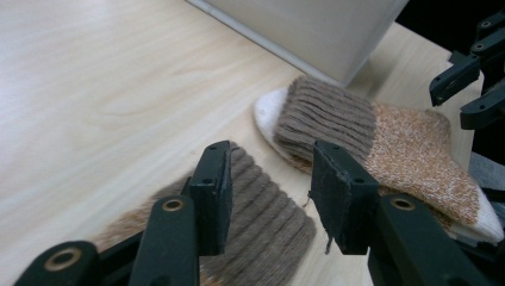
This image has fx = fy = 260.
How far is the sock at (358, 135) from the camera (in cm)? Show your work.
Actual span ≈ 17.8 cm
Edges: (264, 95), (480, 189)
Apparent span = √((480 - 264)² + (189 - 95)²) = 236 px
Depth = focal length · actual span / apparent span = 260 · 17.8 / 236 = 19.6 cm
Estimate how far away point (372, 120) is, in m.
0.201
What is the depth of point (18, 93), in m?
0.182
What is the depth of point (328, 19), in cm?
23.0
